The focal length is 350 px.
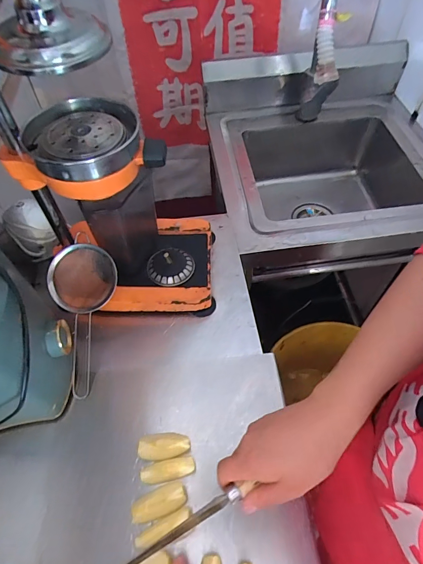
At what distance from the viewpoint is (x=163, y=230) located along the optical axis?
0.606 meters

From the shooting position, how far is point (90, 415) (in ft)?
1.481

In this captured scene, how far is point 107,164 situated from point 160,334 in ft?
0.878

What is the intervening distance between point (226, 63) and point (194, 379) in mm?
734

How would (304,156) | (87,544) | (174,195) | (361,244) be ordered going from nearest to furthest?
(87,544) < (361,244) < (304,156) < (174,195)

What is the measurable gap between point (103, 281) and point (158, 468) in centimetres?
27.5

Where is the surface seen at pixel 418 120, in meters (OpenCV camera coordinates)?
(0.501, -0.391, 0.843)

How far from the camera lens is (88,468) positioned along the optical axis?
0.420 metres

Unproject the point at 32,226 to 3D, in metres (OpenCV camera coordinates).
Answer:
(-0.288, -0.089, 0.559)

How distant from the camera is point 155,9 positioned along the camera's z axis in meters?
0.932

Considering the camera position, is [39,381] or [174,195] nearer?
[39,381]

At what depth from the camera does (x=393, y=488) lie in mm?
294

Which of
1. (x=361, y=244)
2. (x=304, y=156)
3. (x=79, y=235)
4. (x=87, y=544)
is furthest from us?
(x=304, y=156)

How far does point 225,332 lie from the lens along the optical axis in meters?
0.528

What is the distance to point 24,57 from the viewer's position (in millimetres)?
299

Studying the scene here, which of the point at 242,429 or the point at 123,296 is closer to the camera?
the point at 242,429

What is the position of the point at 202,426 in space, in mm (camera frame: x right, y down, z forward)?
(-12, 185, 446)

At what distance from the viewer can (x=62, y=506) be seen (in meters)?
0.401

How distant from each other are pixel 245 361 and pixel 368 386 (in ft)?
0.694

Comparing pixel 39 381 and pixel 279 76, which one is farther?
pixel 279 76

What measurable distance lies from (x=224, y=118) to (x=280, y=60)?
0.185m

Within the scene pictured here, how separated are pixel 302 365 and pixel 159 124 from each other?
954mm

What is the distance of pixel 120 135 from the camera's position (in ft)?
1.271
